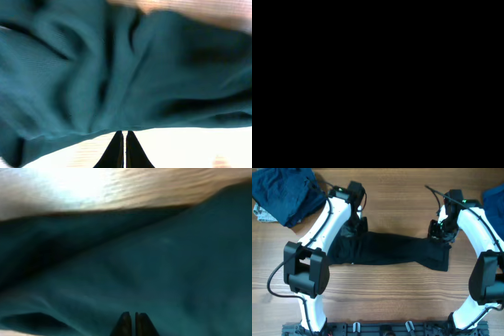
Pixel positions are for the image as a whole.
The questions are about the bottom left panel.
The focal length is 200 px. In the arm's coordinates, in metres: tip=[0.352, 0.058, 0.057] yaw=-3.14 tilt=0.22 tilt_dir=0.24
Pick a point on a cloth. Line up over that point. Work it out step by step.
Cloth: at (190, 261)
Spot straight below the gripper: (155, 261)
Offset right in the picture ≈ 0.024 m
Offset up in the picture ≈ 0.004 m
Picture right, in the arm's axes = (cos(yaw), sin(yaw)) = (cos(-3.14), sin(-3.14)) = (-1.000, -0.002)
Picture up, in the arm's axes = (-sin(yaw), cos(yaw)) = (0.002, -1.000)
Move = offset right · picture right + offset up · picture up = 0.024 · (-1.000, -0.002) + 0.004 · (0.002, -1.000) = (-0.024, -0.004) m
New position = tip + move = (0.352, 0.058) + (-0.024, -0.004) = (0.328, 0.054) m
Distance to move = √((-0.024)² + (-0.004)²) = 0.024 m
Lined up already (within 0.02 m)? 0.024 ≥ 0.02, so no
